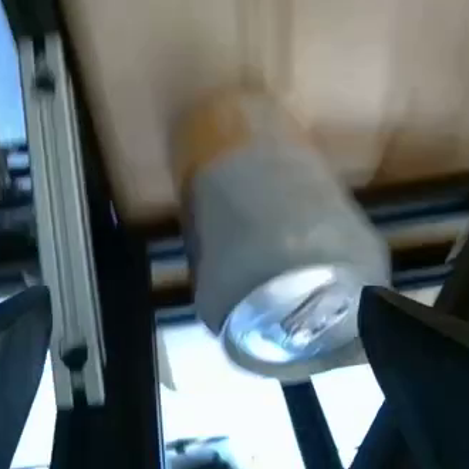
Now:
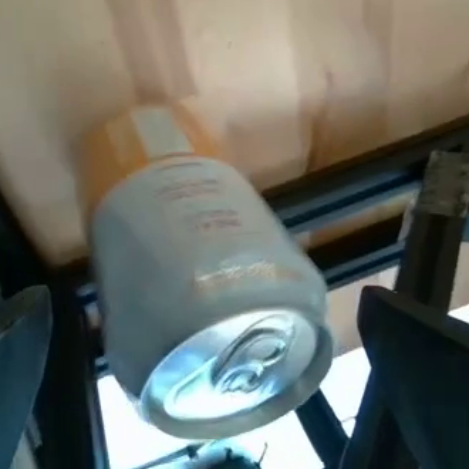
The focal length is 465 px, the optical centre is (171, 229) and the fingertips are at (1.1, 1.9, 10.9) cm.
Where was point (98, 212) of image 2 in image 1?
[198, 174]
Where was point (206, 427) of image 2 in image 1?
[269, 367]
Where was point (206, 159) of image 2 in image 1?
[299, 148]
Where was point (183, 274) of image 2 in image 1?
[274, 232]
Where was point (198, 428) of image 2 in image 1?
[262, 367]
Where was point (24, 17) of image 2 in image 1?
out of view
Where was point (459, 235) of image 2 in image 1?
out of view
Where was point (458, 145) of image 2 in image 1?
out of view
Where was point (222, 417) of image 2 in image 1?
[282, 362]
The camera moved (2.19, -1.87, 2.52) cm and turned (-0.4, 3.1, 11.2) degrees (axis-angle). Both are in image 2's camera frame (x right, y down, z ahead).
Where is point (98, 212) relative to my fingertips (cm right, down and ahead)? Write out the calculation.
In image 1: (198, 174)
Lens distortion: small
With the camera's turn undone = (198, 174) rotated by (0.4, -3.1, -11.2) degrees = (161, 169)
Shift in x = 161 - 98 = 63 px
Pixels from centre = 161 - 171 = -10 px
Depth = (focal length * move right - pixels from centre * move ahead) / shift = (465 * 2.19 - (-10) * 2.52) / 63 = (1018.35 - (-25.2)) / 63 = 1043.55 / 63 = 16.6 cm
Right of the camera = (x - centre x) * depth / focal length = (98 - 171) * 16.6 / 465 = -2.6 cm
Down from the camera = (y - centre y) * depth / focal length = (212 - 229) * 16.6 / 465 = -0.6 cm
Offset = (right, down, depth) - fingertips = (-2.6, -0.6, 16.6) - (1.1, 1.9, 10.9) = (-3.7, -2.5, 5.7) cm
Would the fingertips close on that exact spot? no
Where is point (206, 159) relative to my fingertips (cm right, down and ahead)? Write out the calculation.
In image 1: (299, 148)
Lens distortion: small
With the camera's turn undone = (299, 148) rotated by (0.4, -3.1, -11.2) degrees = (254, 125)
Shift in x = 254 - 206 = 48 px
Pixels from centre = 254 - 171 = 83 px
Depth = (focal length * move right - pixels from centre * move ahead) / shift = (465 * 2.19 - 83 * 2.52) / 48 = (1018.35 - 209.16) / 48 = 809.19 / 48 = 16.9 cm
Right of the camera = (x - centre x) * depth / focal length = (206 - 171) * 16.9 / 465 = 1.3 cm
Down from the camera = (y - centre y) * depth / focal length = (159 - 229) * 16.9 / 465 = -2.5 cm
Offset = (right, down, depth) - fingertips = (1.3, -2.5, 16.9) - (1.1, 1.9, 10.9) = (0.2, -4.4, 6.0) cm
Would the fingertips close on that exact spot? no
